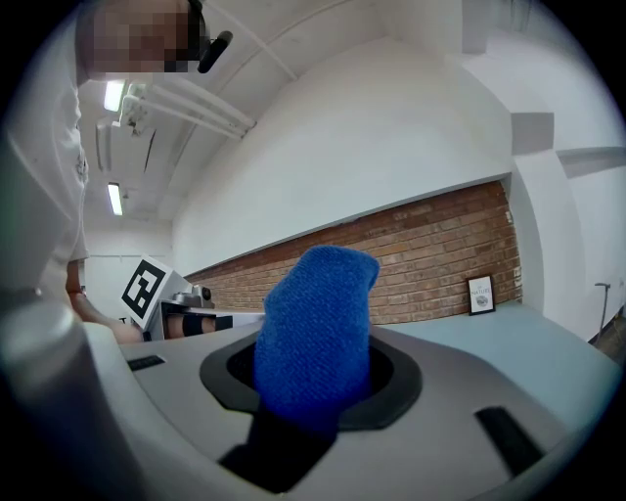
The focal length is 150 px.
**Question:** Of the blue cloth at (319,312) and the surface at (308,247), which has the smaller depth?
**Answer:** The closer one is the blue cloth at (319,312).

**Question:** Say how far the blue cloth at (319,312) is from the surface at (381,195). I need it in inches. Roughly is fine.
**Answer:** 31 inches

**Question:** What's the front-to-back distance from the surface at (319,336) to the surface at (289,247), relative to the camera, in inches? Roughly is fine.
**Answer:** Around 44 inches, I think.

